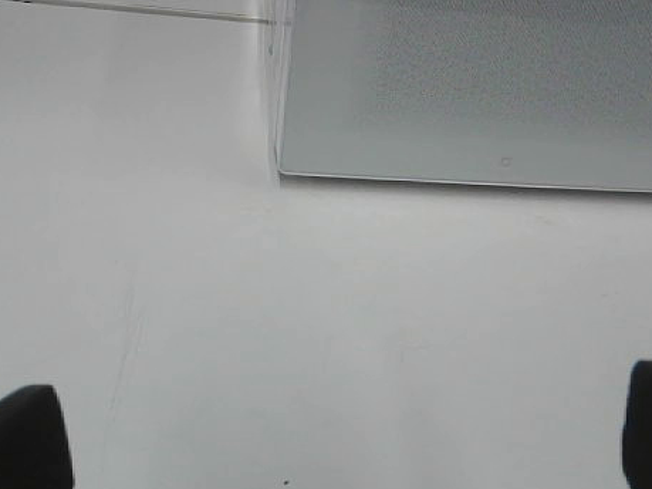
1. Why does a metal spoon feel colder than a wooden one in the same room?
Metal conducts heat away from your hand faster than wood does.
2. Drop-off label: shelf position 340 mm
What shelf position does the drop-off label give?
340 mm
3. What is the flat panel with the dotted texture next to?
The panel is next to a plain white surface.
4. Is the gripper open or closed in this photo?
It is open
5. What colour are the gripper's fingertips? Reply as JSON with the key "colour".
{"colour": "black"}
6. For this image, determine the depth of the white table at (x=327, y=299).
About 40.0 centimeters from the camera.
